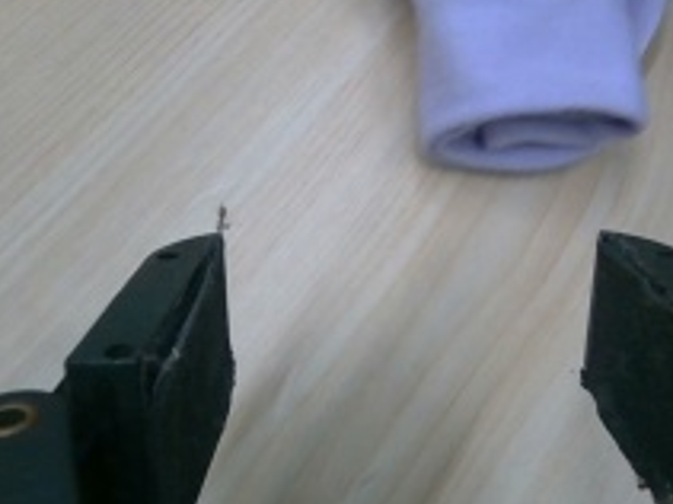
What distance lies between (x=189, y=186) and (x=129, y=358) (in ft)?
0.264

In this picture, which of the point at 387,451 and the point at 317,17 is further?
the point at 317,17

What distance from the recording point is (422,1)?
0.152 meters

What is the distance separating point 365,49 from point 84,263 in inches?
3.17

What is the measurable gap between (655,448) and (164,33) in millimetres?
134

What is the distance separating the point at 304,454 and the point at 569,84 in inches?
3.48

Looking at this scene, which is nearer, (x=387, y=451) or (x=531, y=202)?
(x=387, y=451)

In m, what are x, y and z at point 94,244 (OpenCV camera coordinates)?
(-0.048, -0.002, 0.137)

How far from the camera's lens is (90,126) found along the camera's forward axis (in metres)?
0.149

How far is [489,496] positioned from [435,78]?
0.274ft

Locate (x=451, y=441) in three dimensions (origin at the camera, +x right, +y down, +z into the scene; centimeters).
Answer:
(2.1, 3.5, 12.7)

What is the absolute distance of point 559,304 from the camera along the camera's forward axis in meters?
0.140

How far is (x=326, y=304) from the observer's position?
13.6 centimetres

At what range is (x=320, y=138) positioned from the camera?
152 mm

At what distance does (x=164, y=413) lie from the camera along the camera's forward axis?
0.071 m

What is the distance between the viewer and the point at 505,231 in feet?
0.480

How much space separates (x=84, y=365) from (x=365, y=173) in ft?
0.300

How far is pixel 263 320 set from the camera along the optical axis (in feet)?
0.439

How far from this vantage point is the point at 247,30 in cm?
16.4

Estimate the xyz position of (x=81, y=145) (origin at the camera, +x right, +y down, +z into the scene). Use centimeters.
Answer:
(-5.4, -2.3, 14.7)
